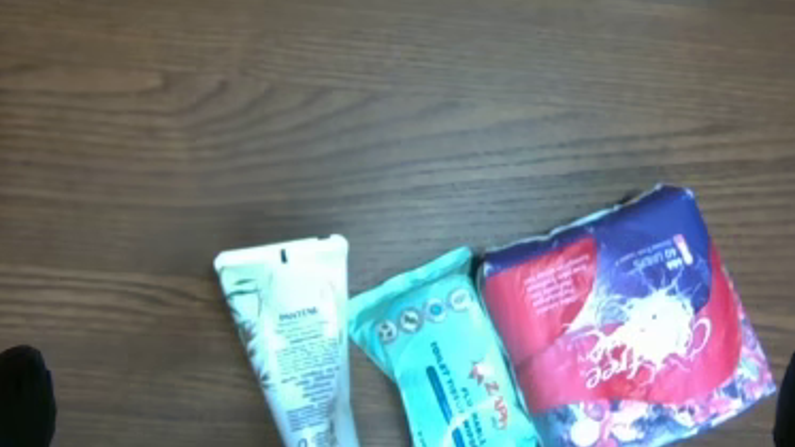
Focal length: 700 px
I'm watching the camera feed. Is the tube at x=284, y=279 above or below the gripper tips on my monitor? Above.
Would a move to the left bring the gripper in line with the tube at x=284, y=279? Yes.
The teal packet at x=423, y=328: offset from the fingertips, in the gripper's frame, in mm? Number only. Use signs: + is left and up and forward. (-11, -190, 229)
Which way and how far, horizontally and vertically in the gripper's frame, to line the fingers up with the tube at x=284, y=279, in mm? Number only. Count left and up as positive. (64, -159)
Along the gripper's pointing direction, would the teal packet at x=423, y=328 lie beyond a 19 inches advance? No.
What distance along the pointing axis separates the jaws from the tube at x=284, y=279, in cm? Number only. 23.3
